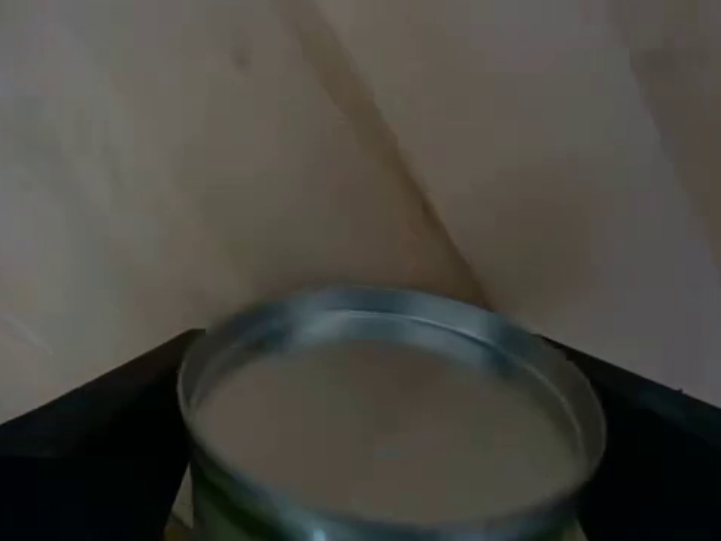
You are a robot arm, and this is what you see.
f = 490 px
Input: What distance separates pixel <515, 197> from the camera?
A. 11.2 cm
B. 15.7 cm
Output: A. 11.2 cm
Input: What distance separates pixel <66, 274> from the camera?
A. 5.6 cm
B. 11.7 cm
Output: B. 11.7 cm
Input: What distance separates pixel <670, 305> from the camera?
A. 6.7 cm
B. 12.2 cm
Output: B. 12.2 cm
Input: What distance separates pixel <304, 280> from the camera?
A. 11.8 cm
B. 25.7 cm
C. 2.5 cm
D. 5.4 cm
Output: A. 11.8 cm
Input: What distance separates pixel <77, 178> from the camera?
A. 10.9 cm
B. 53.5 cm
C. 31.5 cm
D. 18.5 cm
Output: A. 10.9 cm
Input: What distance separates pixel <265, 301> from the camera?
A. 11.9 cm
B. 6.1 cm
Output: A. 11.9 cm
